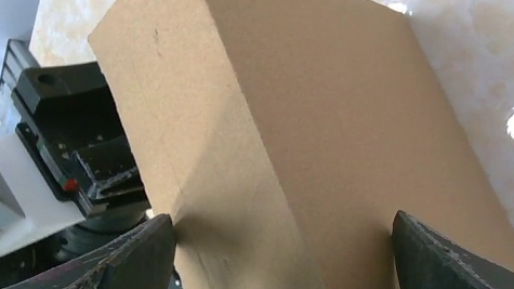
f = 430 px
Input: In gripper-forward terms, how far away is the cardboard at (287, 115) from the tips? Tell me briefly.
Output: For the fingertips to be even with the cardboard at (287, 115), the arm must advance 0.015m.
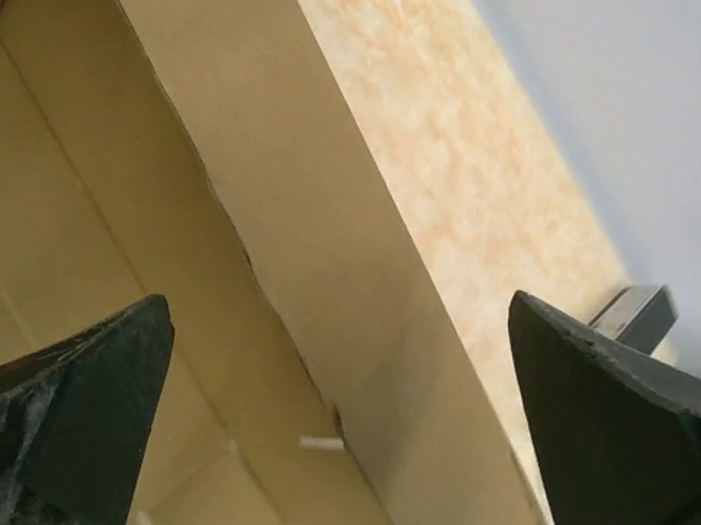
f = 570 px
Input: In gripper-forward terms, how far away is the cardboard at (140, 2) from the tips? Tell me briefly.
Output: For the fingertips to be even with the cardboard at (140, 2), the arm must advance 0.049m.
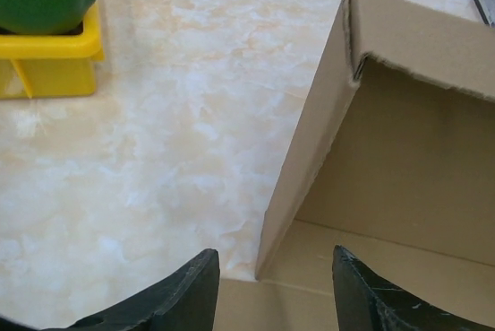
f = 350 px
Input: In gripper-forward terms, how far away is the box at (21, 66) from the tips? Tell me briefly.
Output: For the fingertips to be even with the box at (21, 66), the arm must advance 0.174m.
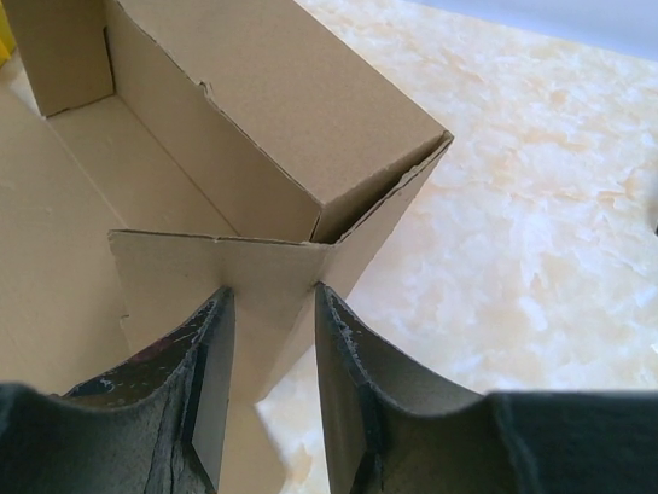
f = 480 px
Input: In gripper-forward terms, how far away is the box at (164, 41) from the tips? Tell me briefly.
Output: For the fingertips to be even with the box at (164, 41), the arm must advance 0.091m.
